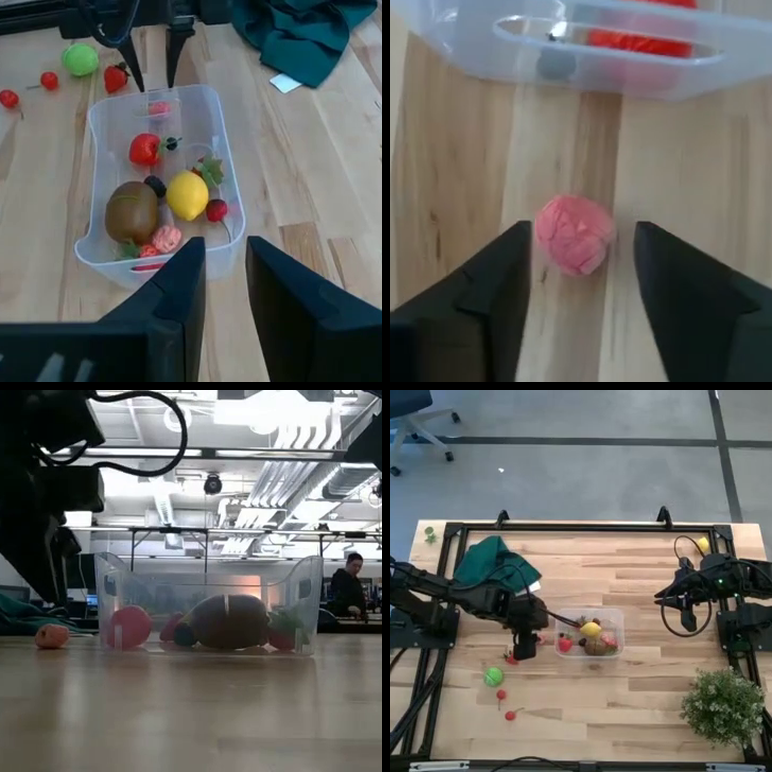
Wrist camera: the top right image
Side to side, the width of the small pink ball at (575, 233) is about 3 cm.
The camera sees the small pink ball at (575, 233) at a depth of 13 cm.
